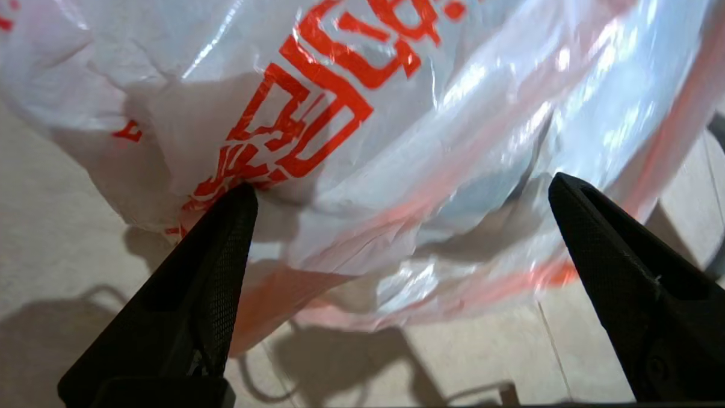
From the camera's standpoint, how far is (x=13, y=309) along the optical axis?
1.151 ft

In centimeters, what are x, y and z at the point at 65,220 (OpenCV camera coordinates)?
(-26.7, 1.5, 35.3)

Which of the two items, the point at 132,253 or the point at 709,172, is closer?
the point at 132,253

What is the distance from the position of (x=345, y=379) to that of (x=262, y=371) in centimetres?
8.9

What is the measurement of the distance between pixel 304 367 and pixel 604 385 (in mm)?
401

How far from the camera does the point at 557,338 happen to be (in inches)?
19.07

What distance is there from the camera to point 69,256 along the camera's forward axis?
0.357 m

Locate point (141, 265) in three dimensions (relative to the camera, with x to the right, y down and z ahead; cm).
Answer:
(-20.9, 5.8, 37.0)

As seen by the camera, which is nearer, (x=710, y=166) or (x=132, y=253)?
(x=132, y=253)

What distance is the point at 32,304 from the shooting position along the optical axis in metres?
0.354

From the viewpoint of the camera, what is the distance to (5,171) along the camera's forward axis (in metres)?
0.339

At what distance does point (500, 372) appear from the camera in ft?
1.542

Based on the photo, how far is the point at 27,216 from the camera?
347 mm

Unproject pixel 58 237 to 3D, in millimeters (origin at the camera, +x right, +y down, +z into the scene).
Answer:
(-274, 30, 354)

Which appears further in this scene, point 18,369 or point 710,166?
point 710,166

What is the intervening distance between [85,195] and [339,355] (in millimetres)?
292

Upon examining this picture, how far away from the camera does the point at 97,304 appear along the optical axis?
0.366 metres

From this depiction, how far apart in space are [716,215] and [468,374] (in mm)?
412

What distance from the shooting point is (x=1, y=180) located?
1.112 ft

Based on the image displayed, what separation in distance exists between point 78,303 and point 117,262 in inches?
1.99

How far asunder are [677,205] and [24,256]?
73.7 centimetres
